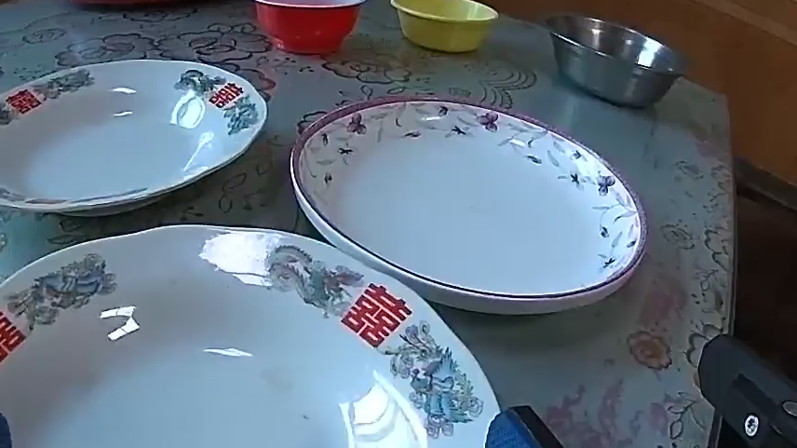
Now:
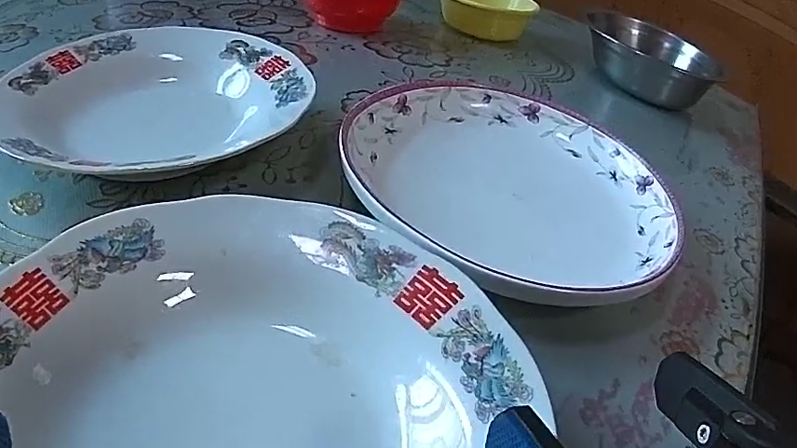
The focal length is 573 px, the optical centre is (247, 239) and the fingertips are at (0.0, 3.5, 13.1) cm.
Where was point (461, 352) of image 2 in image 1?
[410, 368]
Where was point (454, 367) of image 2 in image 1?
[404, 384]
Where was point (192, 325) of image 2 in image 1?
[145, 355]
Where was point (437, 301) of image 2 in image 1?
[384, 319]
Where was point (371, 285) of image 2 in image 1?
[318, 306]
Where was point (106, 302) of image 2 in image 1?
[59, 337]
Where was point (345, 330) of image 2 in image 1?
[296, 352]
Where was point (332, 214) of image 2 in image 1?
[279, 239]
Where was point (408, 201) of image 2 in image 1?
[361, 220]
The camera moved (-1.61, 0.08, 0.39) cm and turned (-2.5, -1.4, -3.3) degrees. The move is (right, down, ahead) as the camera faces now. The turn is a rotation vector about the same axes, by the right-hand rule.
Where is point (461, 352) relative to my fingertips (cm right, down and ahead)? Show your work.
Same point in image 1: (410, 368)
Lens distortion: too large to triangulate
Estimated depth ≈ 18.7 cm
Right of the camera ≈ 7.4 cm
Down from the camera ≈ 3.9 cm
Offset = (right, down, depth) − fingertips = (7.4, 3.9, 18.7) − (0.0, 3.5, 13.1) = (7.4, 0.4, 5.6) cm
Between the fingers? no
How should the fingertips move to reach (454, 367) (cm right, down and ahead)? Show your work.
Same point in image 1: (404, 384)
Lens distortion: too large to triangulate
Estimated depth ≈ 18.5 cm
Right of the camera ≈ 7.1 cm
Down from the camera ≈ 4.4 cm
Offset = (right, down, depth) − fingertips = (7.1, 4.4, 18.5) − (0.0, 3.5, 13.1) = (7.1, 0.9, 5.4) cm
Between the fingers? no
